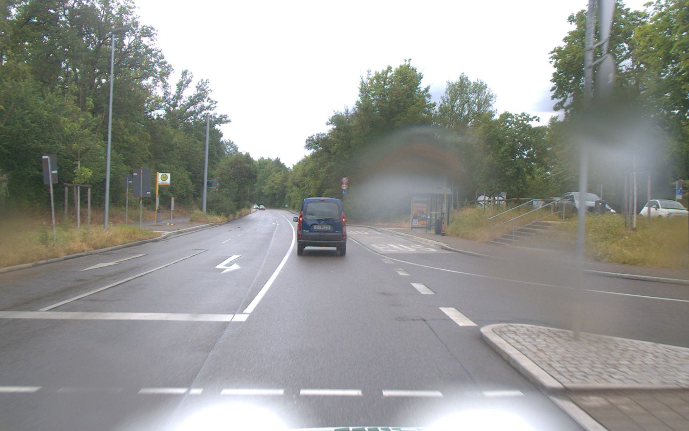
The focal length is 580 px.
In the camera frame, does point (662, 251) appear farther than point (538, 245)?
No

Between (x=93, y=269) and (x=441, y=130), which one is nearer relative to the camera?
(x=93, y=269)

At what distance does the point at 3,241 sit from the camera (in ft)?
48.7

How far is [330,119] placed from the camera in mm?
57920

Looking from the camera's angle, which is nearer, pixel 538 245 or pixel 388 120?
pixel 538 245

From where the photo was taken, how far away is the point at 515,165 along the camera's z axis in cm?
2747

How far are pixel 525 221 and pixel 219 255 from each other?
14.2 metres

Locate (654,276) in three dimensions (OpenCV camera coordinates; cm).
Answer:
(692, 140, 1320)

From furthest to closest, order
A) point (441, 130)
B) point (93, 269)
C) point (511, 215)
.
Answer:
point (441, 130) > point (511, 215) > point (93, 269)

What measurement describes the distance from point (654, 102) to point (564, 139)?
8706 mm

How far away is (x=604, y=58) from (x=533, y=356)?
3.10m

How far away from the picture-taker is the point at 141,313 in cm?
831

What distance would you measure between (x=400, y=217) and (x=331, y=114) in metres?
14.3

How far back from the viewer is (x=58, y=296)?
9.75 metres

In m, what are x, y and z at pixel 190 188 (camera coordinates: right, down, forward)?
(-21.10, -2.94, 76.34)

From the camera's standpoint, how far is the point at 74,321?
7.73 m

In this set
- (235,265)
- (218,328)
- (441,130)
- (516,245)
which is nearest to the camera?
(218,328)

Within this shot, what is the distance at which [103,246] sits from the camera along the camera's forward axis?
1927 centimetres

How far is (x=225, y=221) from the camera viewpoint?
52348 mm

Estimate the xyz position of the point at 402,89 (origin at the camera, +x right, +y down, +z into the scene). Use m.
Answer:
(5.59, -12.33, 61.53)

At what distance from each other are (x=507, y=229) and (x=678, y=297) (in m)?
15.3

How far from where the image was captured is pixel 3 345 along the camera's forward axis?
6.36m

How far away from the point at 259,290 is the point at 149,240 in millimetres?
14698
